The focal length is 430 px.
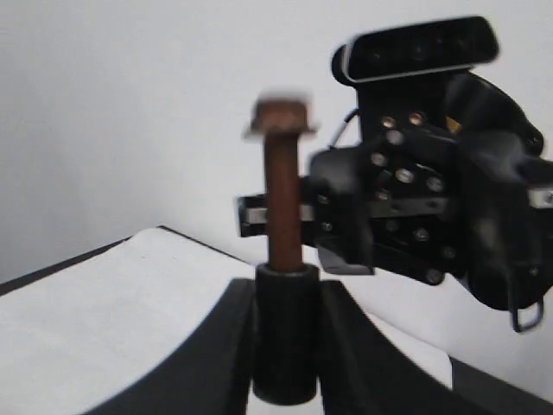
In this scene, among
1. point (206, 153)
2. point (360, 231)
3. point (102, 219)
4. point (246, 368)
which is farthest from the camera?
point (102, 219)

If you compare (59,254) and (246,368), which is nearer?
(246,368)

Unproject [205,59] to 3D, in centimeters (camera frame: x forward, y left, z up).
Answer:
(74.2, 12.5, 22.5)

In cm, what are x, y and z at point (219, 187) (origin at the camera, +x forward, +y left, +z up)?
(80.7, 11.0, 0.3)

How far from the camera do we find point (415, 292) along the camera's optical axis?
2.377 ft

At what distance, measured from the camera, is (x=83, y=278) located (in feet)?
2.113

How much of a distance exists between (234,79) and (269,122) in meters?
0.653

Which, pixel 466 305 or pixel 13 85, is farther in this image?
pixel 13 85

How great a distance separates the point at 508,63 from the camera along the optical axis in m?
0.566

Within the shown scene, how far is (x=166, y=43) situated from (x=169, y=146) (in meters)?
0.188

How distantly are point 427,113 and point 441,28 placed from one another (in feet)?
0.134

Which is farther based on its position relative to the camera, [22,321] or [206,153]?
[206,153]

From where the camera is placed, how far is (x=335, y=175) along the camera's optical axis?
18.2 centimetres

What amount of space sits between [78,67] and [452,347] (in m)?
0.875

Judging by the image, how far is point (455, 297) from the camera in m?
0.699

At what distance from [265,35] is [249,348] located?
64.9cm

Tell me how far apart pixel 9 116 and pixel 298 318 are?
1.103 m

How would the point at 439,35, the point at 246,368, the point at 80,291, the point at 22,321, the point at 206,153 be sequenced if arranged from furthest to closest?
the point at 206,153 → the point at 80,291 → the point at 22,321 → the point at 439,35 → the point at 246,368

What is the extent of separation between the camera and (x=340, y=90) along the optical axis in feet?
2.165

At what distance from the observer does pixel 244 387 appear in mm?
100

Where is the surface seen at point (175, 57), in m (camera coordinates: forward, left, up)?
(0.766, 0.181, 0.235)

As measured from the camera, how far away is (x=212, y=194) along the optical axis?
2.681 feet

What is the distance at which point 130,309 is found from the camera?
23.79 inches
